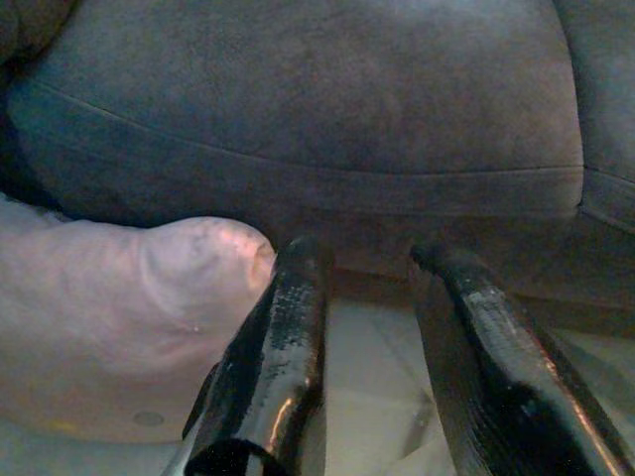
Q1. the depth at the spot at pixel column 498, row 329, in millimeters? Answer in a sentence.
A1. The spot at pixel column 498, row 329 sits 61 mm from the camera.

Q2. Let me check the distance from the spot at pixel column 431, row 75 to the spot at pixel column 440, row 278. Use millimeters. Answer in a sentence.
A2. The direct distance between the spot at pixel column 431, row 75 and the spot at pixel column 440, row 278 works out to 308 mm.

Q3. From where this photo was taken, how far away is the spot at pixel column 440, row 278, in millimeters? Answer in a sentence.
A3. Measured from the camera, the spot at pixel column 440, row 278 is 74 mm away.

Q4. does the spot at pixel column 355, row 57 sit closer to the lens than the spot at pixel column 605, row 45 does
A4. yes

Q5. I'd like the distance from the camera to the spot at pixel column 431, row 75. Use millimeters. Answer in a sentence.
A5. The distance from the camera to the spot at pixel column 431, row 75 is 337 mm.

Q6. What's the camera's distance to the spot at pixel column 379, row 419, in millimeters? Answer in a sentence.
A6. In camera coordinates, the spot at pixel column 379, row 419 has a depth of 584 mm.

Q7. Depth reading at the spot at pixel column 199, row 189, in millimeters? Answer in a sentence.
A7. The spot at pixel column 199, row 189 has a depth from the camera of 355 mm.

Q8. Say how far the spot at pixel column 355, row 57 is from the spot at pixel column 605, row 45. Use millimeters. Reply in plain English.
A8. Straight-line distance, the spot at pixel column 355, row 57 to the spot at pixel column 605, row 45: 273 mm.

